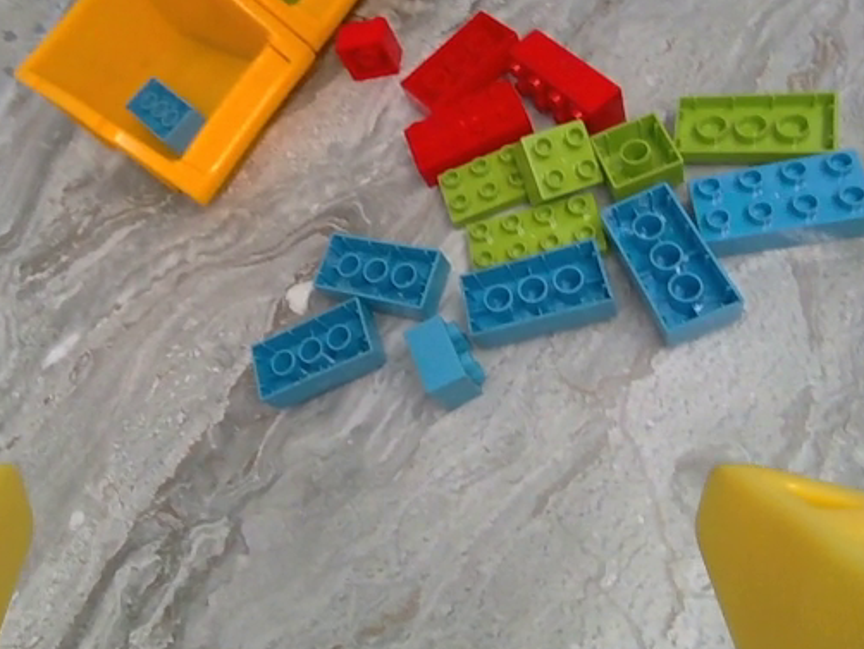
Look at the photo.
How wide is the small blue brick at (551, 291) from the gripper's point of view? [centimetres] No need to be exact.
4 cm

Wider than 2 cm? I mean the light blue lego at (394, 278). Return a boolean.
true

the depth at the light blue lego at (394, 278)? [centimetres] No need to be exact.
34 cm

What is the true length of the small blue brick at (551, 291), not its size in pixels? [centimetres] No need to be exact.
6 cm

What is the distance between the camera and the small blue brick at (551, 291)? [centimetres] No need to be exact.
31 cm

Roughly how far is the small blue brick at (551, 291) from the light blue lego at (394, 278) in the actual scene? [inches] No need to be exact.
3 in

